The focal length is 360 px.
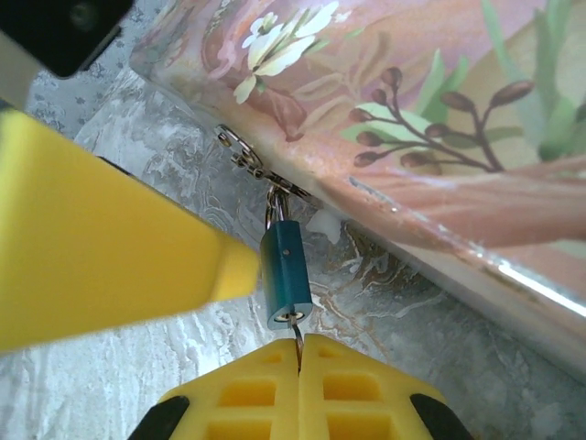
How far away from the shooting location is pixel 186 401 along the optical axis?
0.205 feet

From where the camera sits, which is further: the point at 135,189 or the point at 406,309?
the point at 406,309

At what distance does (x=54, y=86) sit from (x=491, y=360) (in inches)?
26.71

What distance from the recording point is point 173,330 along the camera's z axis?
202 millimetres

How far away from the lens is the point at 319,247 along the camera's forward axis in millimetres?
165

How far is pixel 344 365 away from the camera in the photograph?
7.4cm

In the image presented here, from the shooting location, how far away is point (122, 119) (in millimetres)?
434

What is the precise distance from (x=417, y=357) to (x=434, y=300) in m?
0.020

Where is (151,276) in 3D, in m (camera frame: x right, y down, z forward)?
(-0.024, 0.009, 0.059)

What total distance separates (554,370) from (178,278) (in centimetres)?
10.3

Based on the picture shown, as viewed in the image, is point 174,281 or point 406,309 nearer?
point 174,281

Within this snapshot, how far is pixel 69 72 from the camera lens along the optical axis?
125mm

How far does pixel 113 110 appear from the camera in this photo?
1.569 feet

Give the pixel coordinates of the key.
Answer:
[297, 332]

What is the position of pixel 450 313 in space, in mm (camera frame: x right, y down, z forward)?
(52, 31, 119)

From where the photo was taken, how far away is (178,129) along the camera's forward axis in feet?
1.044

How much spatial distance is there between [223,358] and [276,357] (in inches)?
3.98
